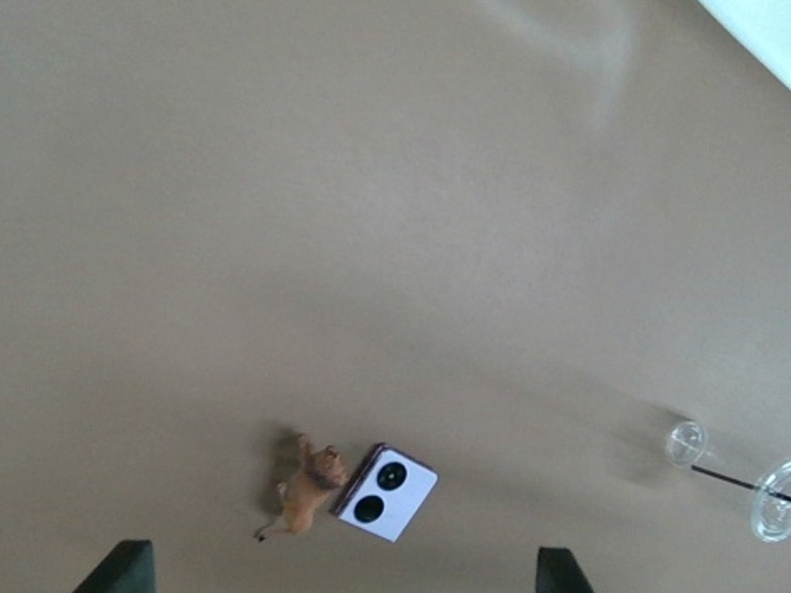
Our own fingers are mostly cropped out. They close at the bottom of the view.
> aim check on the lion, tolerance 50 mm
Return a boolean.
False
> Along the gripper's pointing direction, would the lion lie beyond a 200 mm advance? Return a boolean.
True
